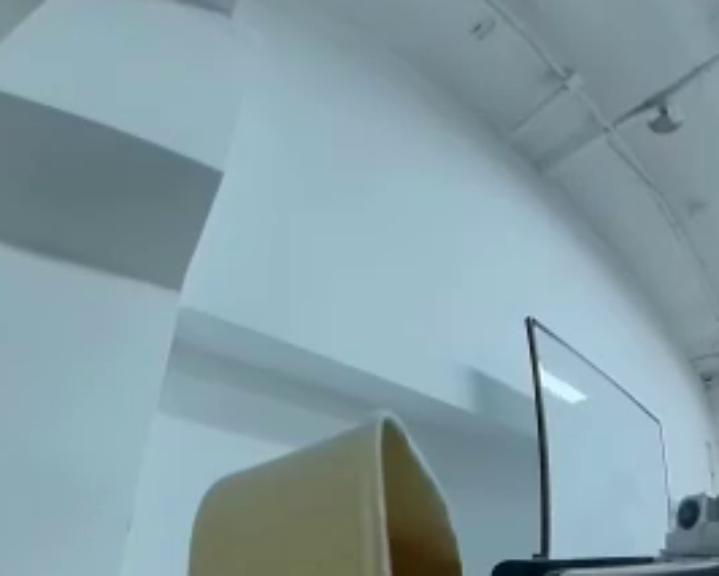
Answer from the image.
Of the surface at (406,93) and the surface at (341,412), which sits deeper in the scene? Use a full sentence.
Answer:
Of the surface at (406,93) and the surface at (341,412), the one with the larger depth is the surface at (406,93).
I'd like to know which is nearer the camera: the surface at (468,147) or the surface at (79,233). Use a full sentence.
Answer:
From the camera's viewpoint, the closer of the surface at (468,147) and the surface at (79,233) is the surface at (79,233).
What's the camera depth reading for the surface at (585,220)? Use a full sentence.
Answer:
Judging by eye, the surface at (585,220) is 2.66 m from the camera.
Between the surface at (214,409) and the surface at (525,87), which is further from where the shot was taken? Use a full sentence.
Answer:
Of the two, the surface at (525,87) and the surface at (214,409), the farther is the surface at (525,87).
